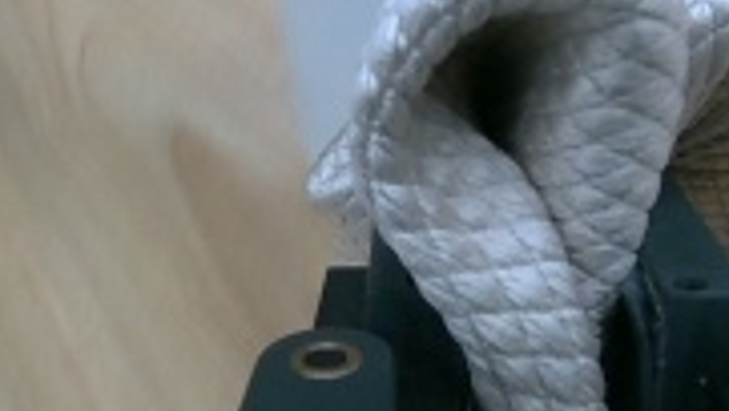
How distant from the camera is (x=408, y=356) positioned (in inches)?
3.18

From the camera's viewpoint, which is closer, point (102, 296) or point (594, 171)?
point (594, 171)

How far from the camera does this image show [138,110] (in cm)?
20.6

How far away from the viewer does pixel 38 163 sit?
200 millimetres

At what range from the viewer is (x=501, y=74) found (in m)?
0.082

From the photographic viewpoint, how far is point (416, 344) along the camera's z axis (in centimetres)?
8.1

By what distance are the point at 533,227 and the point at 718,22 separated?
0.030 metres

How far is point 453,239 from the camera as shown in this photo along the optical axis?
76 mm

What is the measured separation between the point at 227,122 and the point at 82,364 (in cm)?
6.1

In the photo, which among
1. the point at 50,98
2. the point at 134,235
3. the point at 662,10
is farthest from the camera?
the point at 50,98

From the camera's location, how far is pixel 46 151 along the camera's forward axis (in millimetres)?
201

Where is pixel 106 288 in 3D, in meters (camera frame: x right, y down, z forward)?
(-0.051, 0.016, 0.180)

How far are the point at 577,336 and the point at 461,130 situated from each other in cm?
2.1

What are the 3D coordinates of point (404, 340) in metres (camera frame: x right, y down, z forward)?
(0.004, 0.012, 0.081)

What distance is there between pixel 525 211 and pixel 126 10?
0.172 metres

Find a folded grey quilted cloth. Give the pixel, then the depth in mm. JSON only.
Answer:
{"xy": [537, 122], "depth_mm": 79}

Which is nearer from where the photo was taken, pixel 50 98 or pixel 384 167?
pixel 384 167

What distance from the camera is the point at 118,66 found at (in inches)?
8.41
